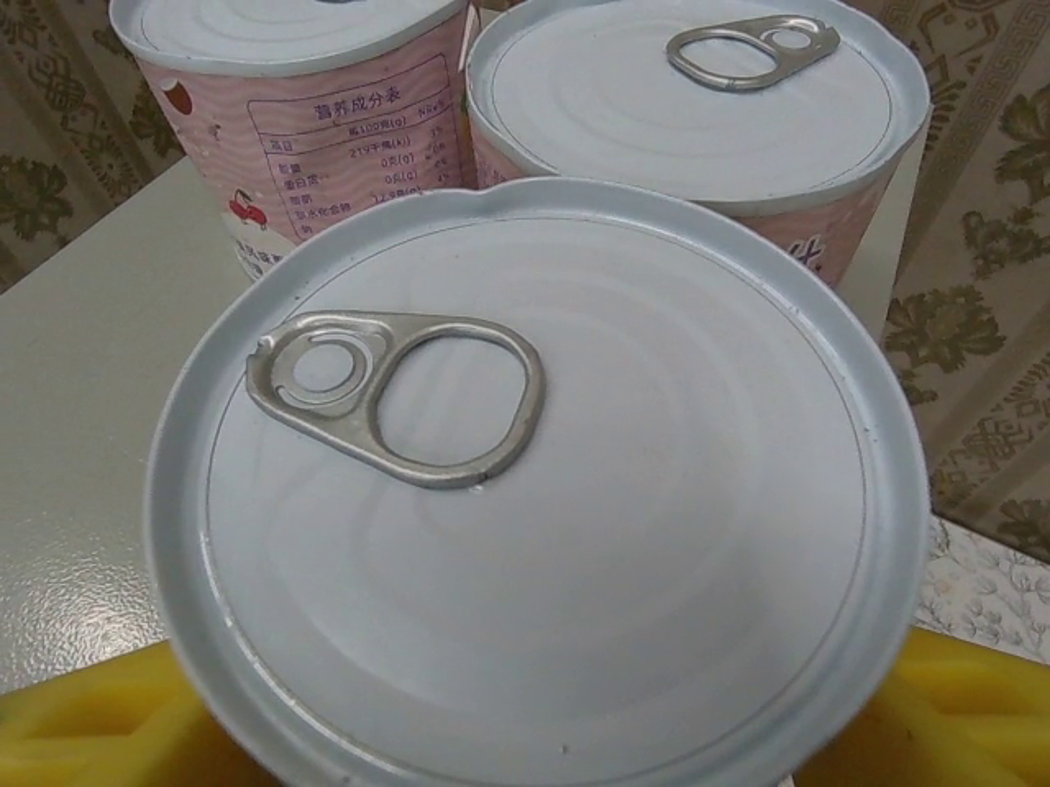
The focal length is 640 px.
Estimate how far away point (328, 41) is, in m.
0.115
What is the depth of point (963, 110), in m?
0.314
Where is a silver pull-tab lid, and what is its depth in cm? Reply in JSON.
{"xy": [333, 410], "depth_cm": 6.2}
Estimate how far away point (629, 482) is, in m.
0.057
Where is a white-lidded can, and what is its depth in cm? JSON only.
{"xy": [643, 94], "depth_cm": 10.4}
